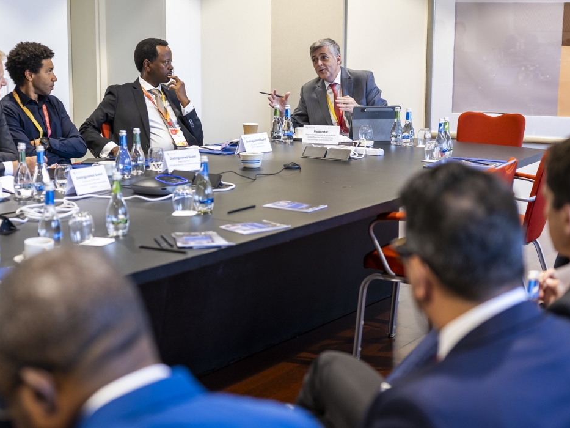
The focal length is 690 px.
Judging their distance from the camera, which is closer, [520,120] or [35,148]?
[35,148]

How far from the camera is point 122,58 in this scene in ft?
23.9

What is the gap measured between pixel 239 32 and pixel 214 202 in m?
5.06

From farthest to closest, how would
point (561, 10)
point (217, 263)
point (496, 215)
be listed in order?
1. point (561, 10)
2. point (217, 263)
3. point (496, 215)

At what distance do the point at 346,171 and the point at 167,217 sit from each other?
137cm

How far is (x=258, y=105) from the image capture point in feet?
24.4

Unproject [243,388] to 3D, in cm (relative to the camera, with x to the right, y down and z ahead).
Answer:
(-17, 72, 284)

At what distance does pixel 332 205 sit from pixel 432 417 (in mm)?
1793

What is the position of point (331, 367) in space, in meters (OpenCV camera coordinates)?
(0.10, 0.32, 1.43)

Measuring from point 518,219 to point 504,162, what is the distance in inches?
111

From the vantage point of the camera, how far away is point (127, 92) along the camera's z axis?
4832 millimetres

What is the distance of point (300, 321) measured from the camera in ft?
11.4

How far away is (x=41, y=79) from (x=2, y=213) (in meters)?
2.03

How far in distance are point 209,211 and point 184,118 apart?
2.62m

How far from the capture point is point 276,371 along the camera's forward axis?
9.93 feet

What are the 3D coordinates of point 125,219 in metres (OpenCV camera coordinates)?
(-0.49, 0.02, 2.13)

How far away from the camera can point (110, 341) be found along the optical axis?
28.7 inches

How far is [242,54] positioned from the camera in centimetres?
742

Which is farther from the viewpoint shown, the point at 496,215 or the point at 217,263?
the point at 217,263

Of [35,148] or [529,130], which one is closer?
[35,148]

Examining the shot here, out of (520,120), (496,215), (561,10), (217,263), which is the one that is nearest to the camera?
(496,215)

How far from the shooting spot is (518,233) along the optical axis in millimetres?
1035

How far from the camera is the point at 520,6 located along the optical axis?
6333 mm
